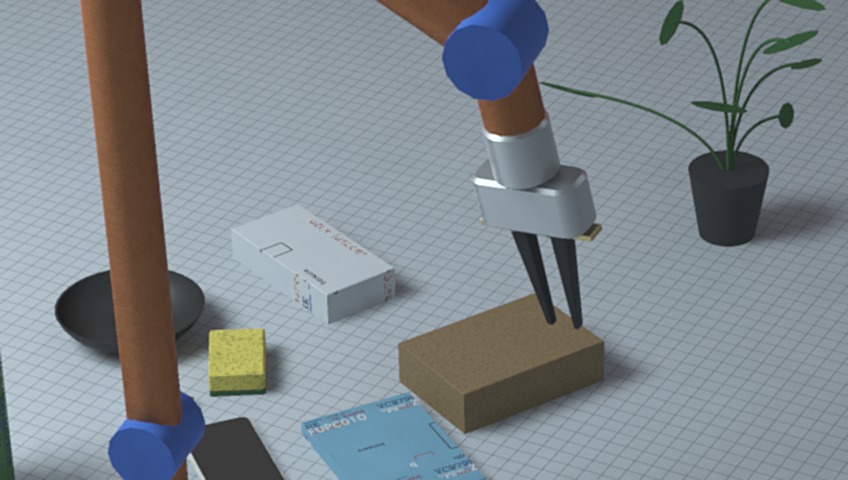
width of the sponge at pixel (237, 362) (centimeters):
6
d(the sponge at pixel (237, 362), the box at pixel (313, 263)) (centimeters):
19
